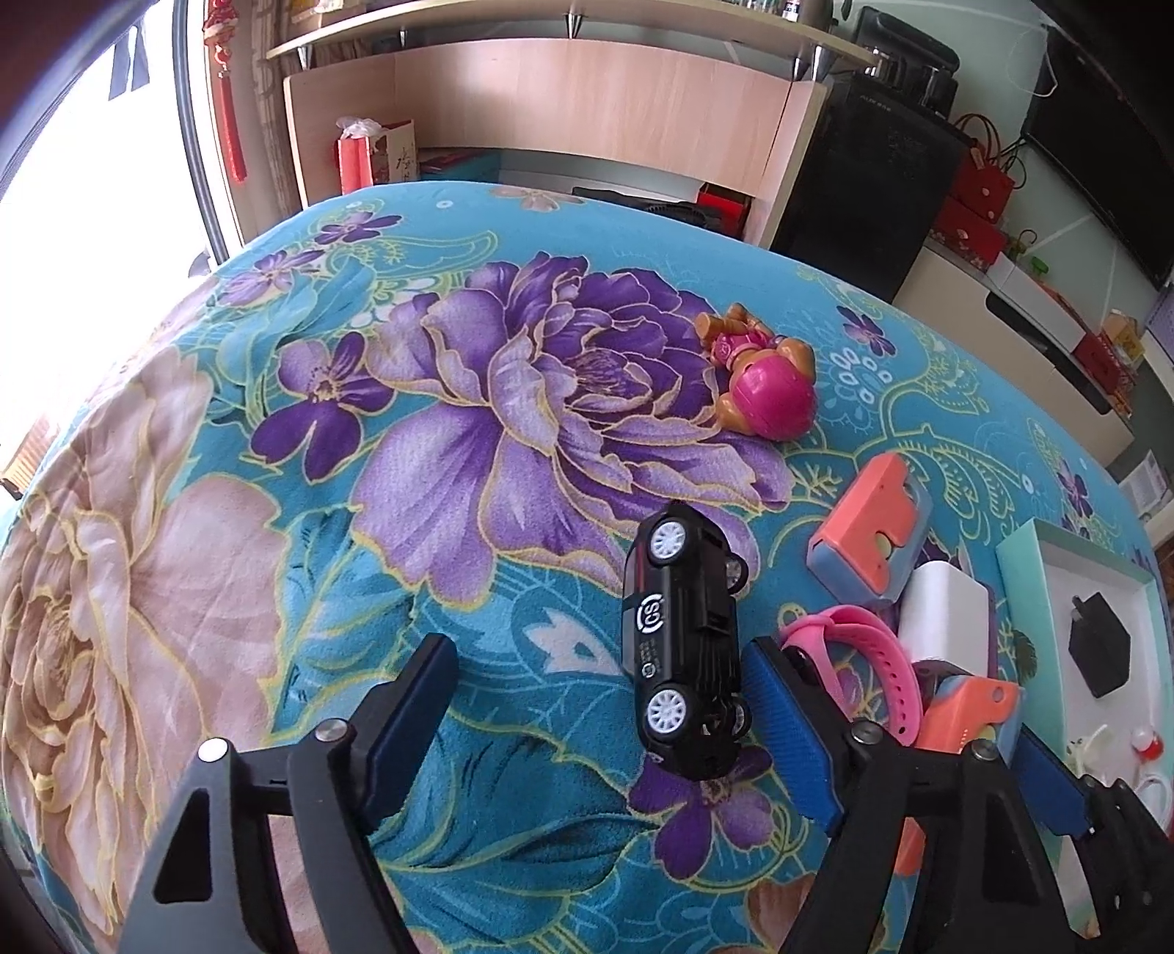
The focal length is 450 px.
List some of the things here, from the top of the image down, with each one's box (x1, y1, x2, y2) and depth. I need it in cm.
- pink and brown toy figure: [695, 303, 817, 441], 16.0 cm
- orange and blue toy: [806, 452, 932, 610], 14.0 cm
- black toy car: [621, 501, 751, 781], 11.3 cm
- white plastic block: [897, 561, 989, 677], 12.3 cm
- pink wristband: [780, 605, 922, 746], 13.0 cm

